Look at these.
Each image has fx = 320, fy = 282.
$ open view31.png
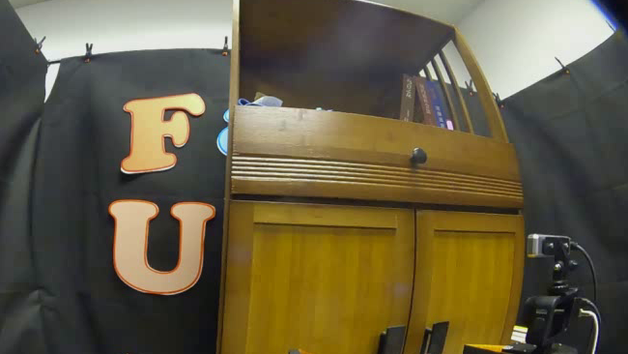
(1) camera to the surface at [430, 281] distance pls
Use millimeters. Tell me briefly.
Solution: The depth is 445 mm.
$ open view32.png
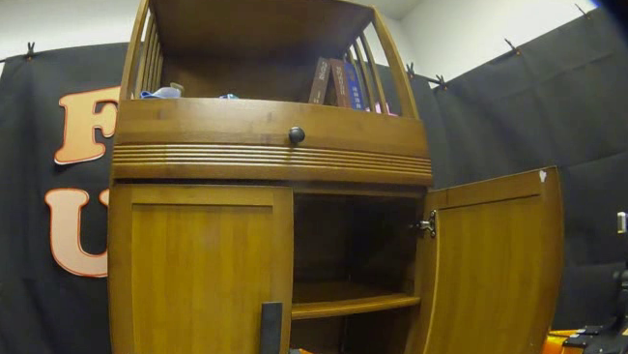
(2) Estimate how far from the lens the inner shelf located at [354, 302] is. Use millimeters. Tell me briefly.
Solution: Looks like 525 mm.
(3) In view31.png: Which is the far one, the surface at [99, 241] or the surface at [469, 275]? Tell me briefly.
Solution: I'd go with the surface at [99, 241].
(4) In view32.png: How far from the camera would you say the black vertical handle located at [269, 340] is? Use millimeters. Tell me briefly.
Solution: 392 mm, roughly.
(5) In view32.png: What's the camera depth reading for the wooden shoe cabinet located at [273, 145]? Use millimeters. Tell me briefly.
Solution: 487 mm.
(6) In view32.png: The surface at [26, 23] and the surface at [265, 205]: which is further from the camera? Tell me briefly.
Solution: The surface at [26, 23].
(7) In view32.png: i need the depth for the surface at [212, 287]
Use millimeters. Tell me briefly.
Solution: Estimated at 409 mm.
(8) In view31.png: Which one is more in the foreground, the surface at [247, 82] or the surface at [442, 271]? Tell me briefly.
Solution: Closer: the surface at [442, 271]
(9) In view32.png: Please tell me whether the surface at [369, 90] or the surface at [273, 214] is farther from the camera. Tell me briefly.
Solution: That's the surface at [369, 90].
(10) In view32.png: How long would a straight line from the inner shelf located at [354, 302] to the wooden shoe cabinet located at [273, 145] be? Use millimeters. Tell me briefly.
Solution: ~346 mm
